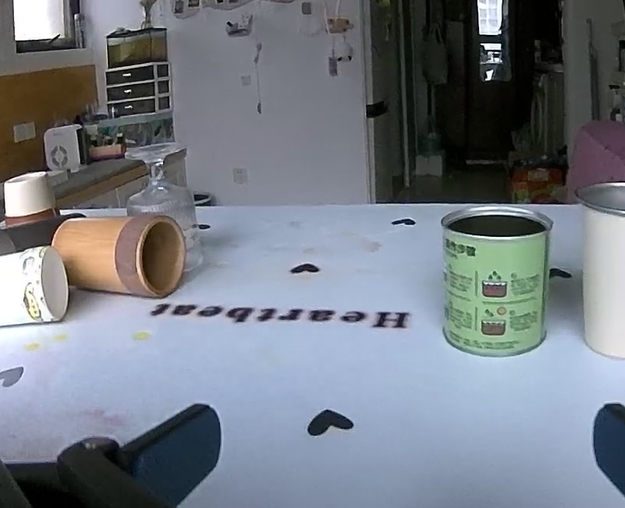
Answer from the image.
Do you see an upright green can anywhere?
Yes
